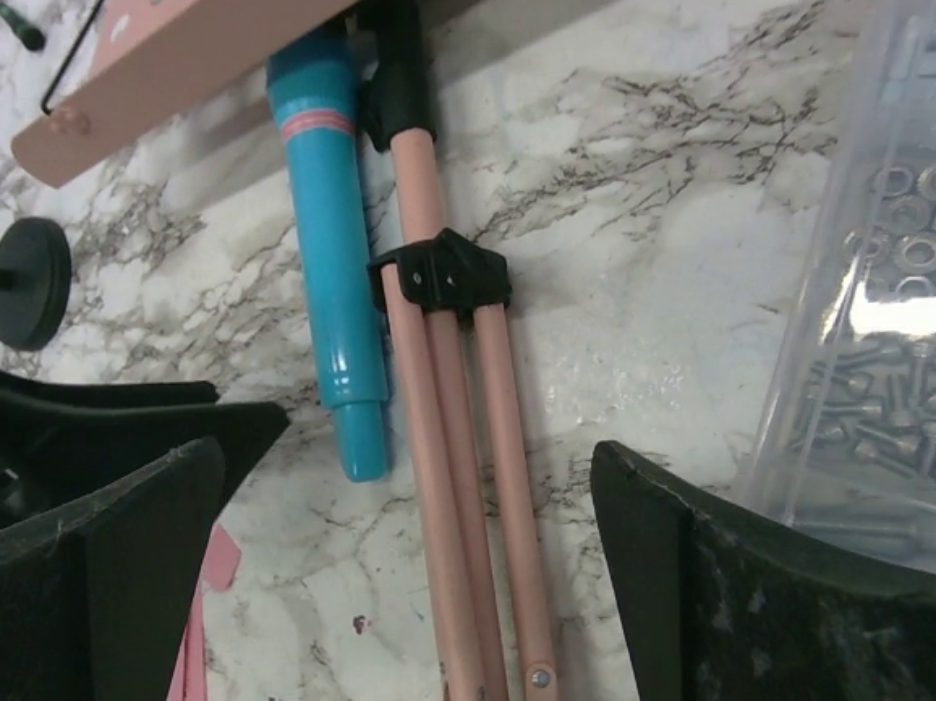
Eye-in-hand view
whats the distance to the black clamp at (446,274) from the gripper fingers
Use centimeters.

11.3 centimeters.

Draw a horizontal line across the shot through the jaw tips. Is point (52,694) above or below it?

In the shot, point (52,694) is below the jaw tips.

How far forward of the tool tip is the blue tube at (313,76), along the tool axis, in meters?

0.220 meters along the approach axis.

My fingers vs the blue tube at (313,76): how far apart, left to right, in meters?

About 0.047 meters left, I think.

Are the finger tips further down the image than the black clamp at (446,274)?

Yes.

